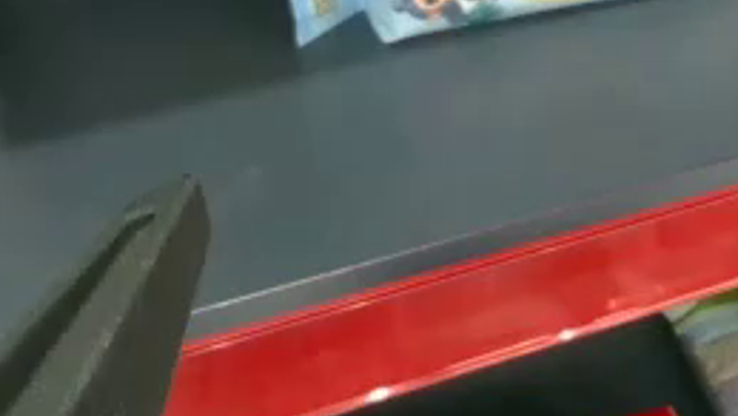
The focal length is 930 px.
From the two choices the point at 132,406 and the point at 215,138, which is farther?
the point at 215,138

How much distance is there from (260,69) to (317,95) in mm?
36

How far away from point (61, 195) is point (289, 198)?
91 millimetres

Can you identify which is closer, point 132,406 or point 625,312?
point 132,406

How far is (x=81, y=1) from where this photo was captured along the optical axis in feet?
1.64

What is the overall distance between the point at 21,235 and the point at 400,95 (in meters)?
0.16

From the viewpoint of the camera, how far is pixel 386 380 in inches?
13.05

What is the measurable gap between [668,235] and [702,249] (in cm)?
1.7

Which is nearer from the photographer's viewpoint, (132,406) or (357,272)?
(132,406)

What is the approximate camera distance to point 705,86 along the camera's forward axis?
38.6 cm

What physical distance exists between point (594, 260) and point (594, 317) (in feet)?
0.08

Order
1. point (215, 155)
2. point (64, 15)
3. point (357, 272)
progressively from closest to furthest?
point (357, 272) < point (215, 155) < point (64, 15)

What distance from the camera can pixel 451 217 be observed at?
0.34m

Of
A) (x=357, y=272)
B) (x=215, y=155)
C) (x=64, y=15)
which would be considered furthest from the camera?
(x=64, y=15)

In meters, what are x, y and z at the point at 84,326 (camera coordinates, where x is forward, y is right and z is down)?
(0.104, -0.030, 0.013)

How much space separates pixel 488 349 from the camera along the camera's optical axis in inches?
13.26

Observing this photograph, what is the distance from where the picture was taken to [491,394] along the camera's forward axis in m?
0.80

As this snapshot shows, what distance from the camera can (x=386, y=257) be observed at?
0.33 meters

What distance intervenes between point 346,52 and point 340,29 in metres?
0.02

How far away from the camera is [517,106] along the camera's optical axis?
1.278ft

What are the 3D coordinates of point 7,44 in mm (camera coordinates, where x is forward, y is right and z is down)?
(474, -171, -78)

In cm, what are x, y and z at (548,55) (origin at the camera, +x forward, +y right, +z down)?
(41.8, 8.3, -6.9)

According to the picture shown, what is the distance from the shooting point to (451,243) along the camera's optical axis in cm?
32.9
